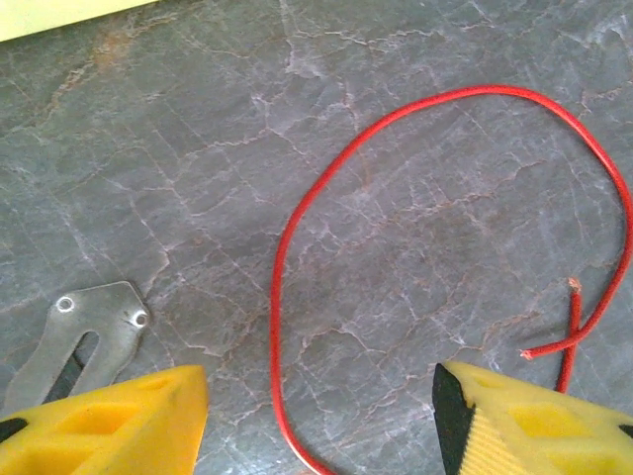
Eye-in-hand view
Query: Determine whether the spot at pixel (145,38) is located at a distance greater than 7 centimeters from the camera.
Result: Yes
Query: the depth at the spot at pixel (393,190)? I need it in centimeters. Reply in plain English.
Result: Measured from the camera, the spot at pixel (393,190) is 15.2 centimeters away.
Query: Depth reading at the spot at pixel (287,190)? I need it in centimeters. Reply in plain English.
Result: From where the picture was taken, the spot at pixel (287,190) is about 14.3 centimeters away.
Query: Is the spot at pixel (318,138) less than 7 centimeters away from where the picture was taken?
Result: No
